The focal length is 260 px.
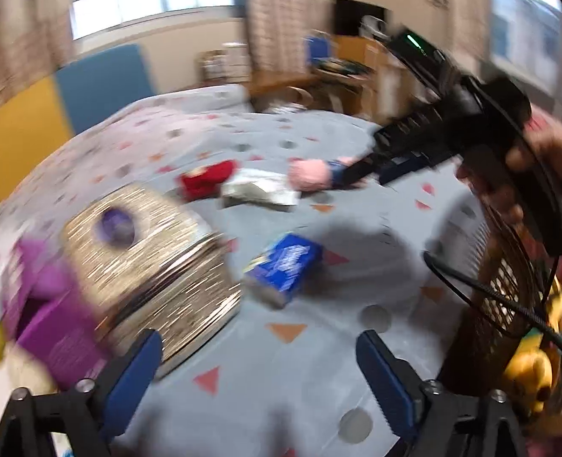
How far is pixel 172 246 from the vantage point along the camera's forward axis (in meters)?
0.176

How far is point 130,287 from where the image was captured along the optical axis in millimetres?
148

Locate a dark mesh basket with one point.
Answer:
[494, 300]

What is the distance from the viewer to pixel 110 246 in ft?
0.577

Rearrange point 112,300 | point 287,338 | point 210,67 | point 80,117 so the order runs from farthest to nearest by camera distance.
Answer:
point 210,67 > point 80,117 > point 287,338 > point 112,300

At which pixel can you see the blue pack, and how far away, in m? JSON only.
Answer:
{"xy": [284, 264], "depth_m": 0.257}

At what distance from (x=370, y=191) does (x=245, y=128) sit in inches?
14.49

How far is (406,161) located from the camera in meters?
0.245

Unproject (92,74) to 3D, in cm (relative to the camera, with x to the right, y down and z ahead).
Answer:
(-67.6, -61.2, 66.1)

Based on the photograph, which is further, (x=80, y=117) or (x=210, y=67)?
(x=210, y=67)

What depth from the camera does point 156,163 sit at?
50.3 centimetres

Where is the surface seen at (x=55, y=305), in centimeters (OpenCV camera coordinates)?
(-14.6, 4.6, 11.7)

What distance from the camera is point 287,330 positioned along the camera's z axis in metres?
0.229

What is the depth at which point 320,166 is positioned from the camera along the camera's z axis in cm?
38.3

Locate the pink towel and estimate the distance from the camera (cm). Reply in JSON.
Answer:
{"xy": [310, 175], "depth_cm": 37.4}

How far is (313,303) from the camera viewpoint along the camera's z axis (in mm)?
250

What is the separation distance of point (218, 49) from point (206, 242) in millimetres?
1525

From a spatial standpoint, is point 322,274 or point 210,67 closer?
point 322,274

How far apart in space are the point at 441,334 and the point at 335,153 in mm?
388

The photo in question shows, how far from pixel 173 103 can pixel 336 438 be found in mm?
923
